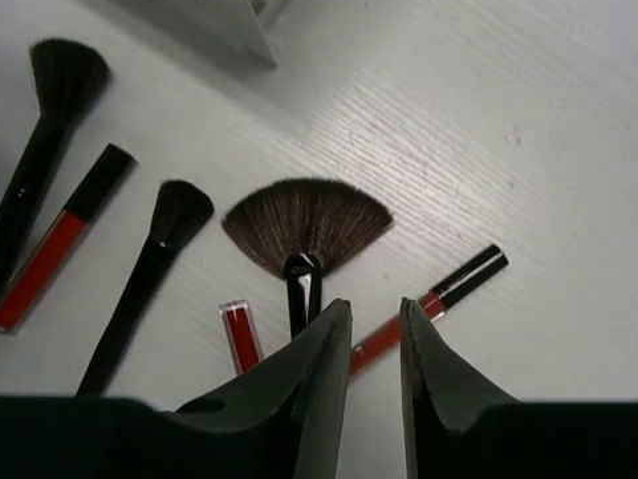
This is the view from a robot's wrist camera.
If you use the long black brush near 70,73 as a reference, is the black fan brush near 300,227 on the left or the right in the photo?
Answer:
right
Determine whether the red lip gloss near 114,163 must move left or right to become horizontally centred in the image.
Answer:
right
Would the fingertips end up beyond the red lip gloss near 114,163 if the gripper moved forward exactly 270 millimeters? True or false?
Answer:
true
